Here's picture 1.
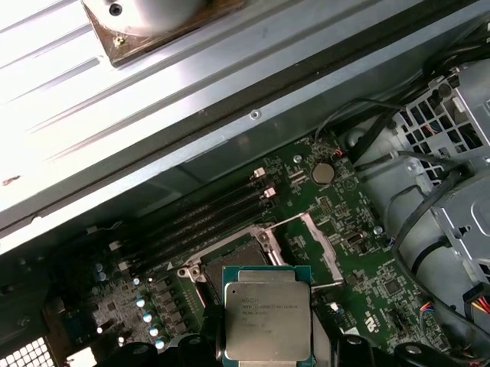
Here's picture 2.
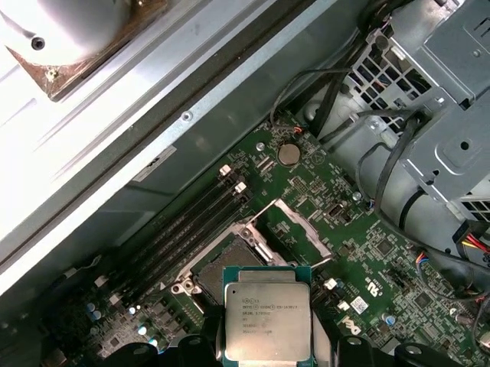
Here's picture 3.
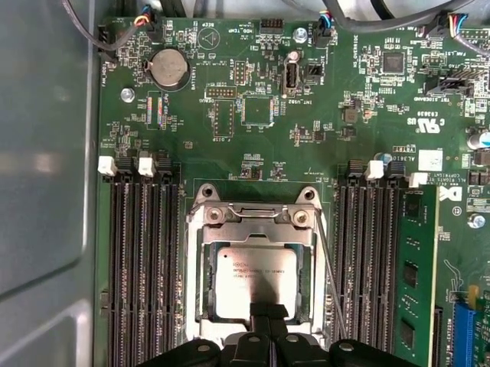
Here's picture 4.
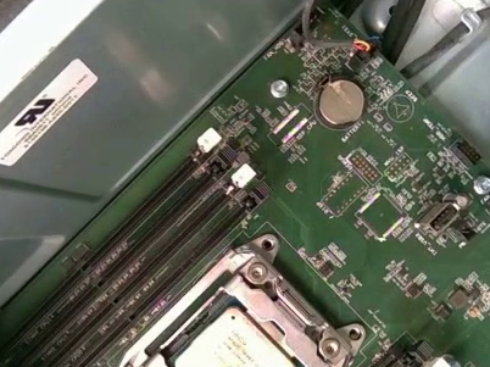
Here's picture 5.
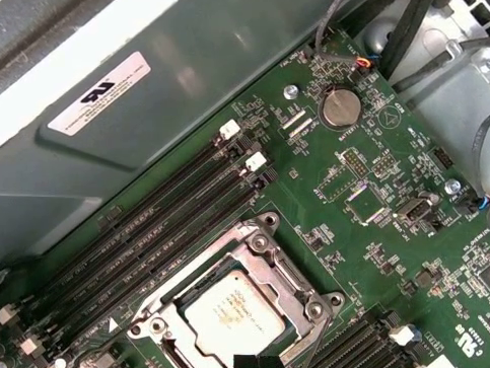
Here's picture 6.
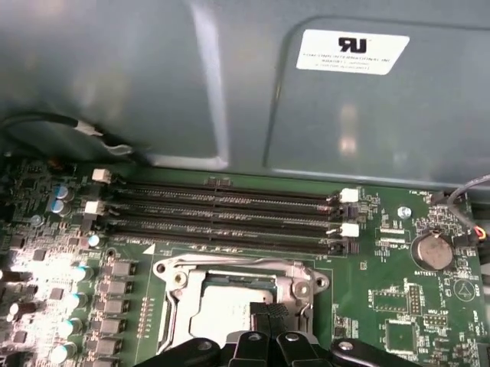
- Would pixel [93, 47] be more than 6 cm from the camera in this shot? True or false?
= True
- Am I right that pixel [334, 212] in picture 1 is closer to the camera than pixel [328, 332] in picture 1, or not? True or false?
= False
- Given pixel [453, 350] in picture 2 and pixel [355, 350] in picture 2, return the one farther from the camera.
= pixel [453, 350] in picture 2
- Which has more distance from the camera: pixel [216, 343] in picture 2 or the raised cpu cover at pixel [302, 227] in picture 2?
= raised cpu cover at pixel [302, 227] in picture 2
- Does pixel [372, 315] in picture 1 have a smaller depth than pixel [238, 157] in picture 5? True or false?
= False
